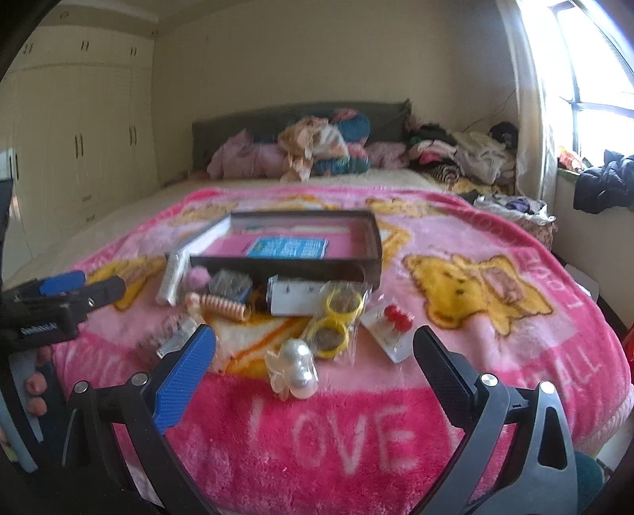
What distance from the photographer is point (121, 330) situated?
0.718 ft

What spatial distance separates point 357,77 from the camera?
1.857 metres

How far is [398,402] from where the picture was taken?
150 mm

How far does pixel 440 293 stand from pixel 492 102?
8.601 ft

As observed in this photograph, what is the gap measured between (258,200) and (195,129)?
210.0cm

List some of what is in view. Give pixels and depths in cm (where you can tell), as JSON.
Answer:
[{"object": "pearl clip", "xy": [295, 368], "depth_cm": 16.0}, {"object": "card", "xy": [392, 320], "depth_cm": 21.0}, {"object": "bright window", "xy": [594, 79]}, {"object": "bag", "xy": [337, 317], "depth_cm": 21.2}, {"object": "shallow dark box", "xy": [372, 241]}]

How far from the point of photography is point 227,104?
82.58 inches

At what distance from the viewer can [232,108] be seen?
2113 mm

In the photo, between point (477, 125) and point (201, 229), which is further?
point (477, 125)

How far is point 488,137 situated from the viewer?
1394 mm

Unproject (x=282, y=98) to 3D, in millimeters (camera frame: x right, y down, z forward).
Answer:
(-325, -1622, 2036)

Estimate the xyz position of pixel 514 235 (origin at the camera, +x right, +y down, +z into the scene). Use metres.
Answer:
(0.394, -0.048, 0.358)

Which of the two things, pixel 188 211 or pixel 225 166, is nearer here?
pixel 188 211

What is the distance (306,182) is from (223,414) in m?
1.120

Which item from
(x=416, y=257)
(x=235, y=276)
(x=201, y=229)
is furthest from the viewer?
(x=201, y=229)

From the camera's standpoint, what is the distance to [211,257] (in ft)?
0.946

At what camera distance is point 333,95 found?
6.476ft

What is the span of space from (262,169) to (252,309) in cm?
129.1
